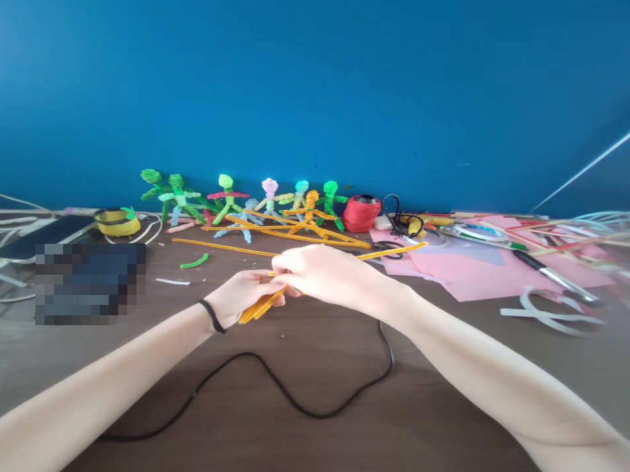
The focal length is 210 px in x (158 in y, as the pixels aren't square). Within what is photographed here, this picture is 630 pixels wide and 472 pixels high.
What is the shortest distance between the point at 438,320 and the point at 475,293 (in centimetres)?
23.7

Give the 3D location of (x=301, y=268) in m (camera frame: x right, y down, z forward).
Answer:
(-0.012, 0.037, 0.180)

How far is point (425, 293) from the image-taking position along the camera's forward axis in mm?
348

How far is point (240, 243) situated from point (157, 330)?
239mm

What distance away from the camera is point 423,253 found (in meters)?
0.43

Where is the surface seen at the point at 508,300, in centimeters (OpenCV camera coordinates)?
(29.2, 13.3, 36.0)

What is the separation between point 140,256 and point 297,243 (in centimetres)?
27.7

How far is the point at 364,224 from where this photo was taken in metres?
0.45

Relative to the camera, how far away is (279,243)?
408 mm

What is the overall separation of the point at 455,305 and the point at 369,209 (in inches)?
9.61

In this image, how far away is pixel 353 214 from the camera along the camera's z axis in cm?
44.0

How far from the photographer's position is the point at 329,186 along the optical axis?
0.42 m

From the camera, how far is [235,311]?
20.5 centimetres

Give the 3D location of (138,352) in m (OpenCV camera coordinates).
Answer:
(-0.148, 0.130, 0.156)

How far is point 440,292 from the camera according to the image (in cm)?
35.3

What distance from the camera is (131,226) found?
0.35m
